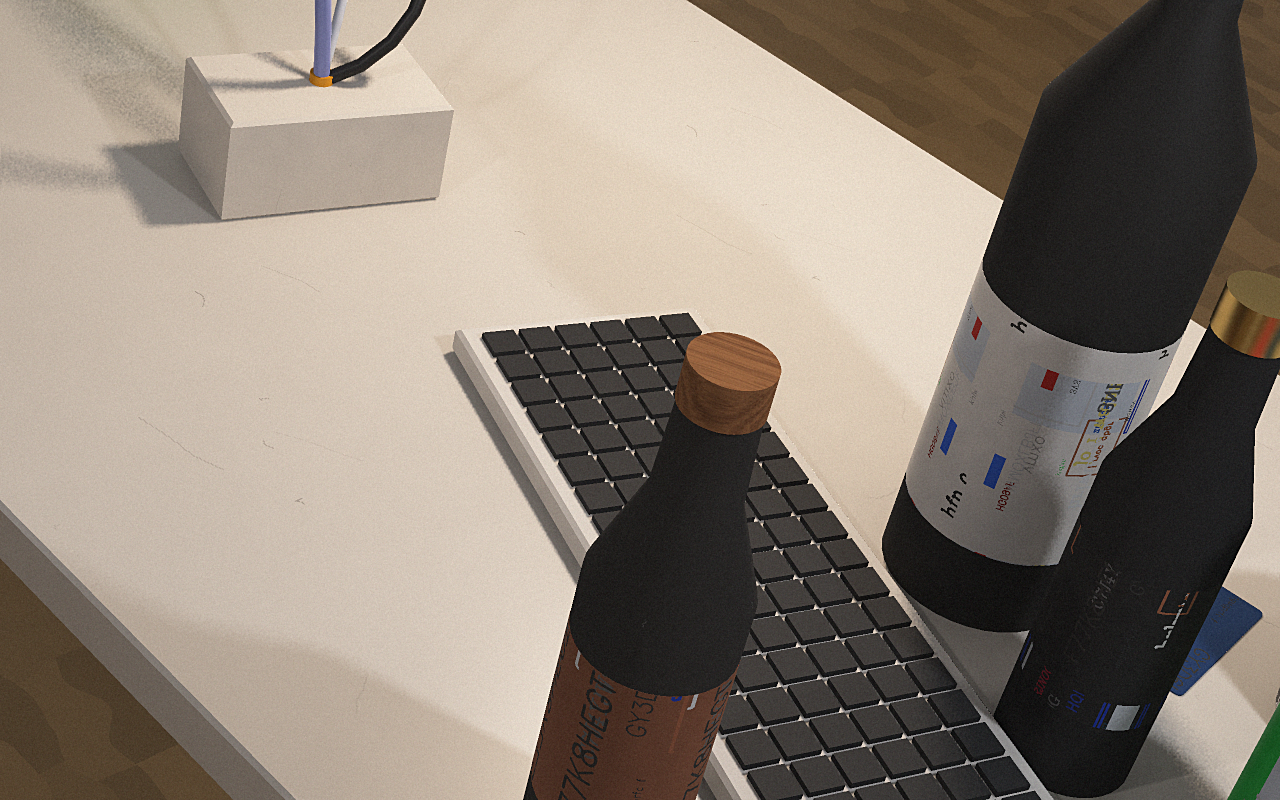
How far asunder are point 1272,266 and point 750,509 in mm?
2178

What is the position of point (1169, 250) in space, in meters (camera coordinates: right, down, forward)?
(0.204, -0.058, 0.820)

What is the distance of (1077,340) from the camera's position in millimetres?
846

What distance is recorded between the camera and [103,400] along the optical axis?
940 millimetres

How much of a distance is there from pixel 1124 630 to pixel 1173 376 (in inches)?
13.91

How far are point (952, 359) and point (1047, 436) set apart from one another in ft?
0.181

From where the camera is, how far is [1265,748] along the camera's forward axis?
31.03 inches

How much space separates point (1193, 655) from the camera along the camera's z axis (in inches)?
37.51

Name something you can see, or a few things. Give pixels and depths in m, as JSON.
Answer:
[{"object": "keyboard", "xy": [824, 594], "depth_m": 0.909}]

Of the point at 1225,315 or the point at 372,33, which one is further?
the point at 372,33

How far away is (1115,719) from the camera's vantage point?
0.840 metres

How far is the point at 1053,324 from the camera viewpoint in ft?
2.777

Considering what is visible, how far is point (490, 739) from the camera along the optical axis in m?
0.826

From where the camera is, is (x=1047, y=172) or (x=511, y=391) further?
(x=511, y=391)

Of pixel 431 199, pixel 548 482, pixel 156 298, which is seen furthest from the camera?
pixel 431 199

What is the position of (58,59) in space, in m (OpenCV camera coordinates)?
(-0.317, -0.186, 1.161)

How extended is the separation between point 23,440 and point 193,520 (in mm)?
85

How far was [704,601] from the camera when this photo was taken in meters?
0.682
